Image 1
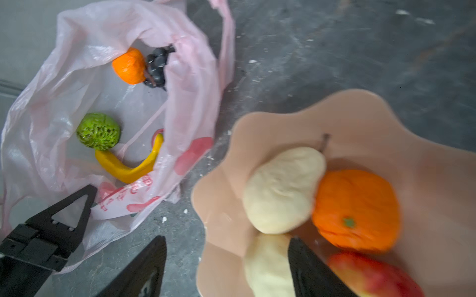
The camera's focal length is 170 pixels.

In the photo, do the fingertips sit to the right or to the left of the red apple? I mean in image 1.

left

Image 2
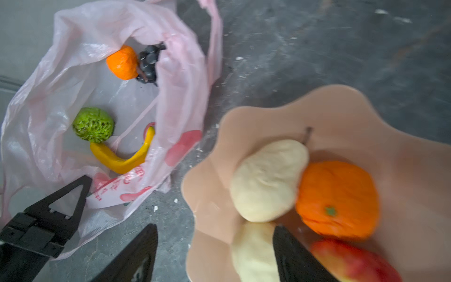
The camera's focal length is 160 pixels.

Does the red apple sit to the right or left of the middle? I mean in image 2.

right

